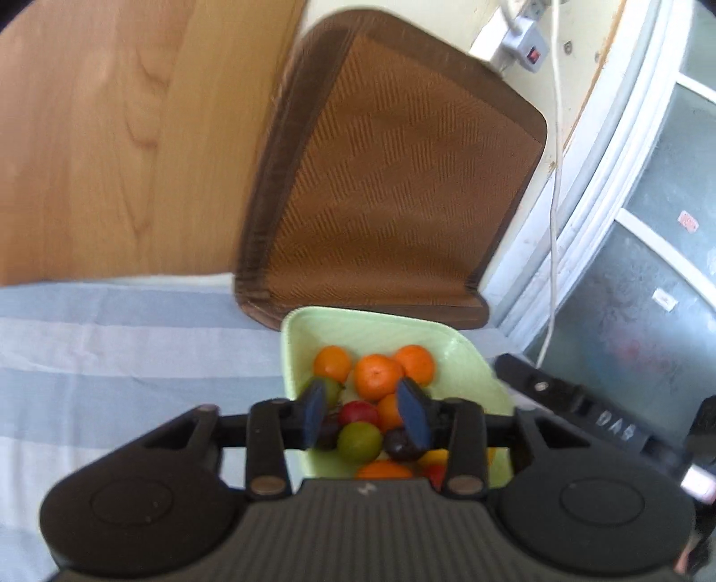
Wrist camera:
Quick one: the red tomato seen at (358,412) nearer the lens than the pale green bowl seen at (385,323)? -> yes
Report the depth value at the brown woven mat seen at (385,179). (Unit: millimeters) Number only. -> 324
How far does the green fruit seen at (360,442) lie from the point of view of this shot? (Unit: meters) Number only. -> 0.185
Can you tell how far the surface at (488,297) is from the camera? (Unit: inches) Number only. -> 22.6
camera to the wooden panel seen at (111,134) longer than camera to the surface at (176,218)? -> no
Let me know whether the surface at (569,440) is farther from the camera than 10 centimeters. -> no
